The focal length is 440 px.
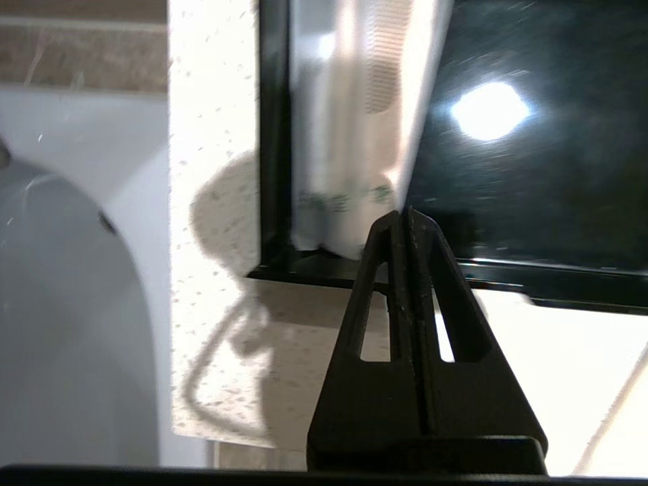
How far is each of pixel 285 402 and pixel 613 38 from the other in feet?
0.84

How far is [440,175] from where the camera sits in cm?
22.4

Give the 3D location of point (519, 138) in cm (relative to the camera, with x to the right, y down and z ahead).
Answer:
(9.8, -5.2, 21.1)

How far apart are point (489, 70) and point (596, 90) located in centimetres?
5.1

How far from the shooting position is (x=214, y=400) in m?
0.27

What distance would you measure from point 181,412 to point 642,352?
0.878 ft

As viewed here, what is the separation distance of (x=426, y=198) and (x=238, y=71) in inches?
4.66

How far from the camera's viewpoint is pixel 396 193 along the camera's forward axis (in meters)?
0.21

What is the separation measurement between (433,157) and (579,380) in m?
0.14

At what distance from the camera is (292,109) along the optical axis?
0.709ft

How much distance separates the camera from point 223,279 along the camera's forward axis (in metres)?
0.26

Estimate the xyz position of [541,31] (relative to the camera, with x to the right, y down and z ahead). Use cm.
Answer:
(10.2, -10.0, 19.7)

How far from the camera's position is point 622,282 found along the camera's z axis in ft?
0.68

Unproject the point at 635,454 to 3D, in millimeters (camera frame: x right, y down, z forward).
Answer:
(173, 118, 224)

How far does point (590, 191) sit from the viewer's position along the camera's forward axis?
208 millimetres

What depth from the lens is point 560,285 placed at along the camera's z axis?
0.21 meters

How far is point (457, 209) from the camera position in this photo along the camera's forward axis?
226mm

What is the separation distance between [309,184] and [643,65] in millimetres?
166
